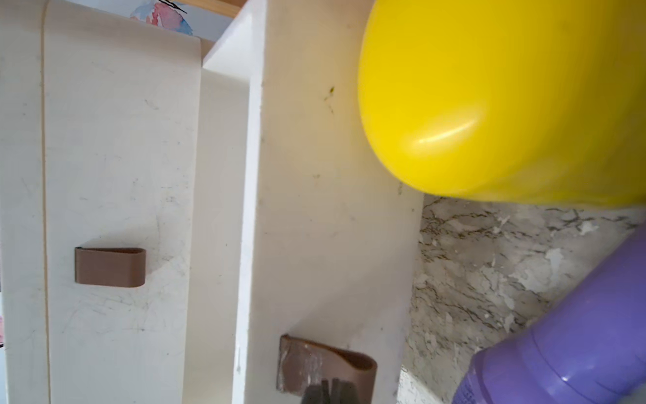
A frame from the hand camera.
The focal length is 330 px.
The surface at (15, 332) or the surface at (504, 109), which one's closer?
surface at (504, 109)
What's the distance from my viewpoint to the surface at (330, 394)? [millimetres] Roughly is fine. Digits only.
88
Compare the depth of the surface at (501, 352) and the surface at (637, 136). Which is farther?
surface at (501, 352)
